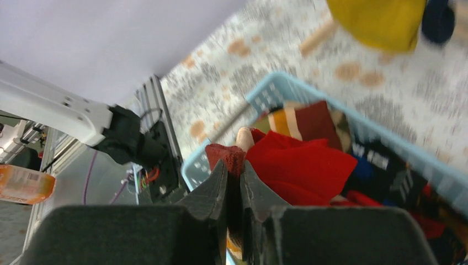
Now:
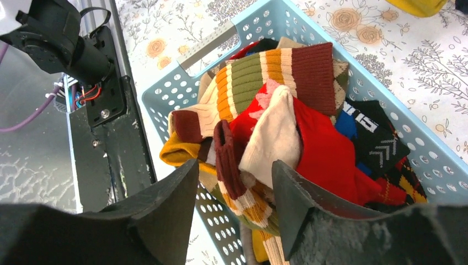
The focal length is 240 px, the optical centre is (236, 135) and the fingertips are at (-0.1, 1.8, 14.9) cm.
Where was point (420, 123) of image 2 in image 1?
[428, 152]
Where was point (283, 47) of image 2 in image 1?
[287, 110]
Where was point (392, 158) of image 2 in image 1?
[412, 190]
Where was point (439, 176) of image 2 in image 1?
[465, 197]
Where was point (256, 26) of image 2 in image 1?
[266, 97]
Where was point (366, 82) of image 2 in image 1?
[363, 125]
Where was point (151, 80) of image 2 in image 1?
[190, 157]
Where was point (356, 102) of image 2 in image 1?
[365, 143]
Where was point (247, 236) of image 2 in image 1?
out of view
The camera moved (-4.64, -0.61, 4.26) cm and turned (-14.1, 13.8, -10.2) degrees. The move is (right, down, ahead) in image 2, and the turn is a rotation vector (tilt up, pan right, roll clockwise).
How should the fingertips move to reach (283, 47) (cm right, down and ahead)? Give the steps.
Same point in image 1: (287, 110)
Lens distortion: small
Without the rotation = (287, 110) rotated by (14.1, -13.8, 10.2) degrees = (239, 54)
Parallax in x = 239 - 283 = -44 px
Pixels from centre = 239 - 236 = 3 px
Depth = (focal length * move right - pixels from centre * move ahead) / parallax = (240 * (-4.64) - 3 * 4.26) / (-44) = (-1113.6 - 12.78) / (-44) = -1126.38 / (-44) = 25.6 cm
Right of the camera = (x - centre x) * depth / focal length = (283 - 236) * 25.6 / 240 = 5.0 cm
Down from the camera = (y - centre y) * depth / focal length = (47 - 135) * 25.6 / 240 = -9.4 cm
From the fingertips = (right, down, depth) - fingertips = (5.0, -9.4, 25.6) - (-0.1, 1.8, 14.9) = (5.1, -11.2, 10.7) cm
Is that point where the fingertips would close? no
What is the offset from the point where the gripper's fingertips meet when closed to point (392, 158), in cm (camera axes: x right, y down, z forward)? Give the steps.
Same point in image 1: (412, 190)
Lens distortion: small
Without the rotation = (412, 190) rotated by (14.1, -13.8, 10.2) degrees = (326, 148)
Parallax in x = 326 - 392 = -66 px
Pixels from centre = 326 - 236 = 90 px
Depth = (focal length * move right - pixels from centre * move ahead) / parallax = (240 * (-4.64) - 90 * 4.26) / (-66) = (-1113.6 - 383.4) / (-66) = -1497 / (-66) = 22.7 cm
Right of the camera ~ 15.0 cm
Down from the camera ~ 2.2 cm
From the fingertips = (right, down, depth) - fingertips = (15.0, 2.2, 22.7) - (-0.1, 1.8, 14.9) = (15.1, 0.4, 7.8) cm
Is that point where the fingertips would close? no
